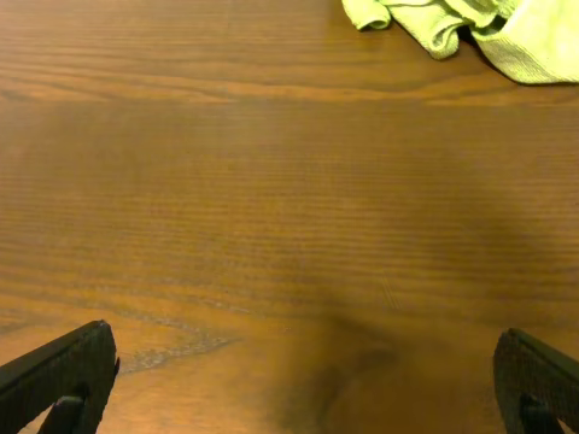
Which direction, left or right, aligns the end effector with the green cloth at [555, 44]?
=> right
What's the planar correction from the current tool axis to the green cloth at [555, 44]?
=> right: 17.3 centimetres and up: 6.8 centimetres
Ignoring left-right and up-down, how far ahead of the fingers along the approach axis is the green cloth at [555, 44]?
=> 22.1 centimetres
